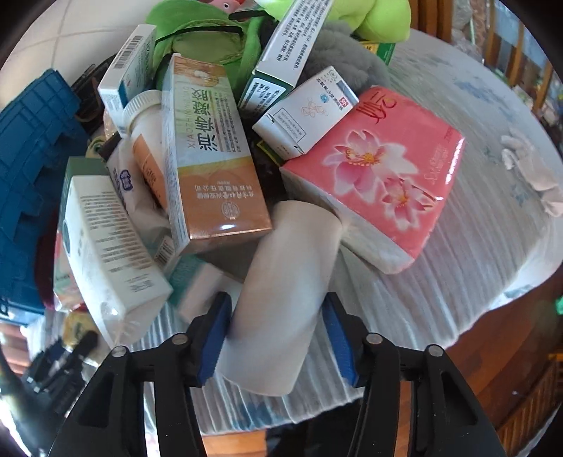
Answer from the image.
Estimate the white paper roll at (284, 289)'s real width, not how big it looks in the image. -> 39 mm
